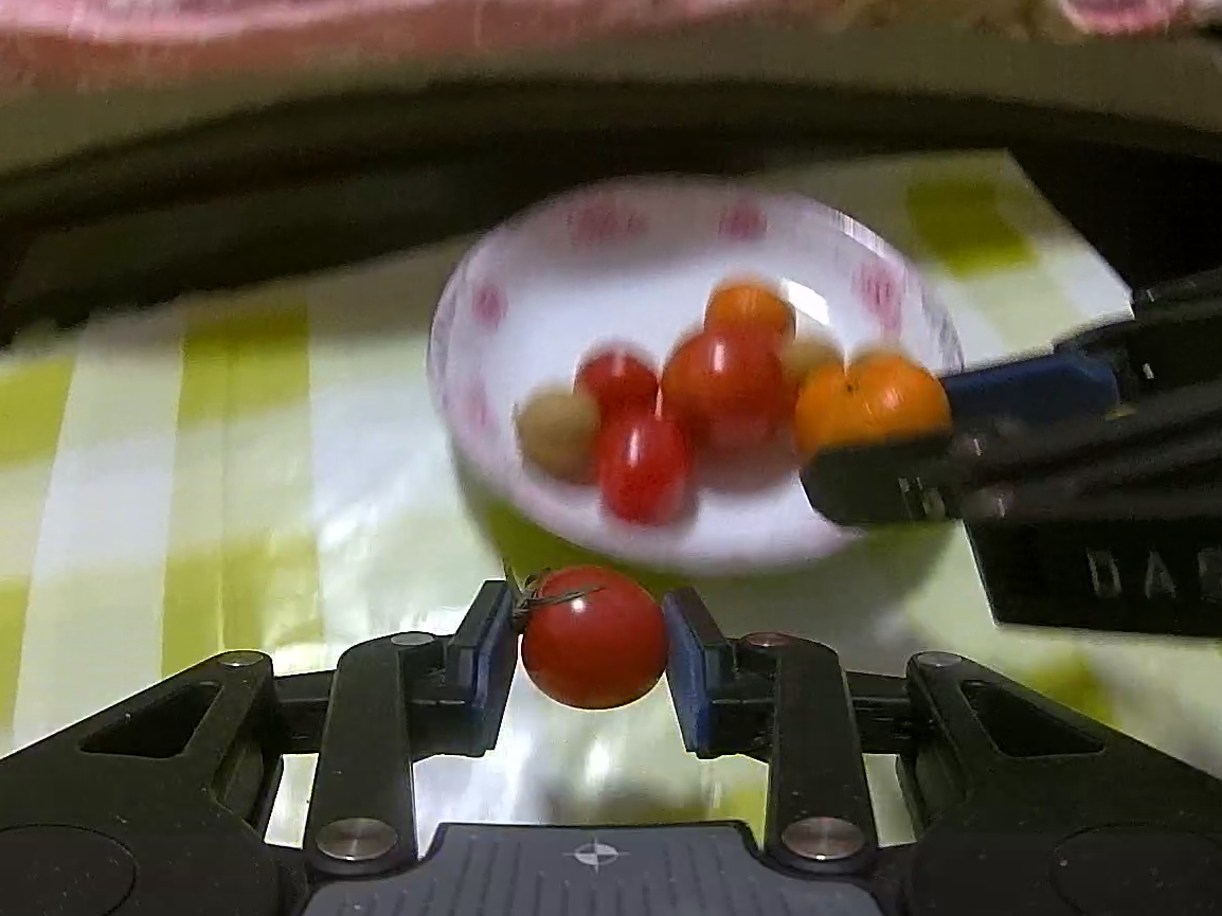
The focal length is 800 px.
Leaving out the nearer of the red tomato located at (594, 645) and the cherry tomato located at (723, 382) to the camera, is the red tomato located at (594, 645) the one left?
No.
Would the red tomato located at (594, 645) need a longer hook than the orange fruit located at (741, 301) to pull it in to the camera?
No.
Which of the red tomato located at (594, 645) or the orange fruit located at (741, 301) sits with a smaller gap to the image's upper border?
The orange fruit.
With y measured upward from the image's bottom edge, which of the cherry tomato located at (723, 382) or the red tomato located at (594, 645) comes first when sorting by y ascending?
The red tomato.
